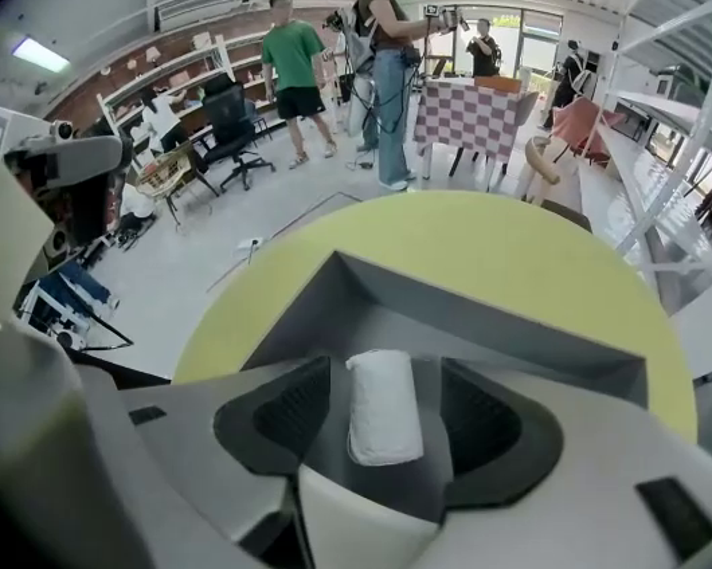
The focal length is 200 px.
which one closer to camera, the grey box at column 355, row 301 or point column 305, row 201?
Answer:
grey box at column 355, row 301
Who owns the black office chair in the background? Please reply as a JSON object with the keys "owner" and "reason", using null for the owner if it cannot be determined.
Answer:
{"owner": null, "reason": "The ownership of the chair cannot be determined from the photo."}
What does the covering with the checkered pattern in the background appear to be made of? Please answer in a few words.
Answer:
Fabric, apparently cloth.
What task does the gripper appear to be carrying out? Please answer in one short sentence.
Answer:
The gripper appears to be picking up or placing a small white object at a grey box.
